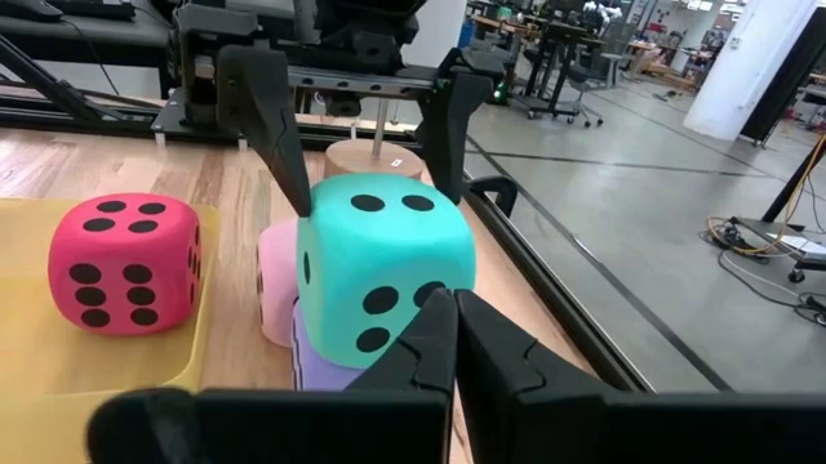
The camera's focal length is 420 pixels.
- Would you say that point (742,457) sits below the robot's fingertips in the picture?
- yes
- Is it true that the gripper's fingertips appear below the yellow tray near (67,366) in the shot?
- no
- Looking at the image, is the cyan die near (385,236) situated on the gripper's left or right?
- left
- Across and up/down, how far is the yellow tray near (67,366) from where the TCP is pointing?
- 24.0 centimeters left / 12.4 centimeters down
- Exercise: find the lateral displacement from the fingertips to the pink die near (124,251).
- 19.8 centimeters left
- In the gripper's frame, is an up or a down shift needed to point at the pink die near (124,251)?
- down
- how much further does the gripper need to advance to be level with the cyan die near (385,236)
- 7.9 centimeters
